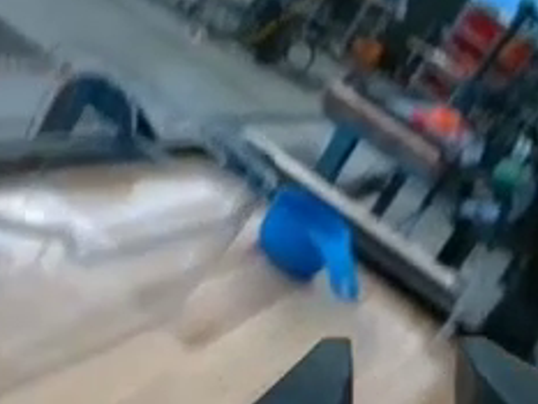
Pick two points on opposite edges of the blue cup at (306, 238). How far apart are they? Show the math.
Actual size ≈ 8.8 cm
Edges: (264, 217), (353, 261)
Size in pixels = √((353 - 264)² + (261 - 217)²) = 99 px
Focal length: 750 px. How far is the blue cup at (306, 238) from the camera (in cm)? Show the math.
Depth = focal length × actual size / size in pixels = 750 × 8.8 / 99 = 66.7 cm
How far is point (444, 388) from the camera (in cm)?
63.1
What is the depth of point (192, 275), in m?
0.540
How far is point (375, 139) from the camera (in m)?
1.791
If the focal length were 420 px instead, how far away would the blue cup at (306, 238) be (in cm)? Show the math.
Depth = focal length × actual size / size in pixels = 420 × 8.8 / 99 = 37.3 cm
